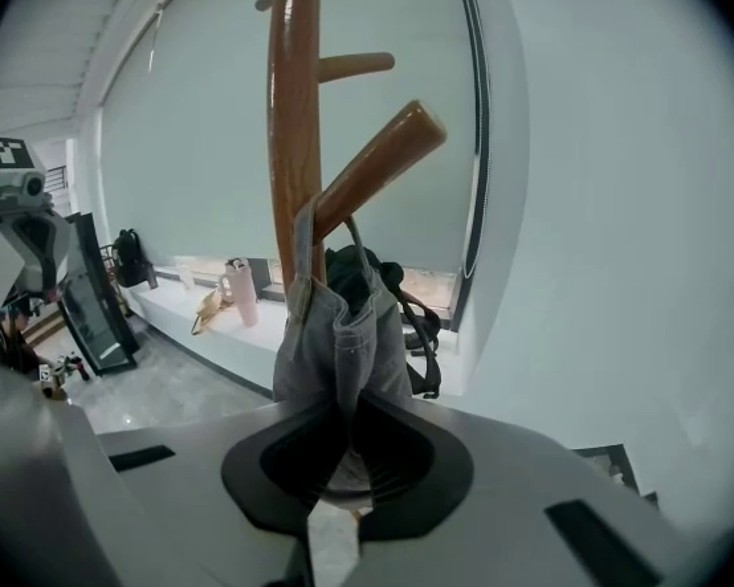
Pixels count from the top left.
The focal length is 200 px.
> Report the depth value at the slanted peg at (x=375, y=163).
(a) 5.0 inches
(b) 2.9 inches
b
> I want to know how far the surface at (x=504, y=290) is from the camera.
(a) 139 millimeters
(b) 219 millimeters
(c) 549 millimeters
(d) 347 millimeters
d
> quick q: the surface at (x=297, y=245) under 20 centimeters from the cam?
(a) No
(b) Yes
b
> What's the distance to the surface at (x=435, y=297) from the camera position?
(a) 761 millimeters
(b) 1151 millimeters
a
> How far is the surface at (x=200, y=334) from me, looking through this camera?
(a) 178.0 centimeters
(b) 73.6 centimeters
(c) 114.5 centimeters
b
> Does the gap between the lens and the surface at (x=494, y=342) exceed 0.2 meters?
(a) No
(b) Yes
b
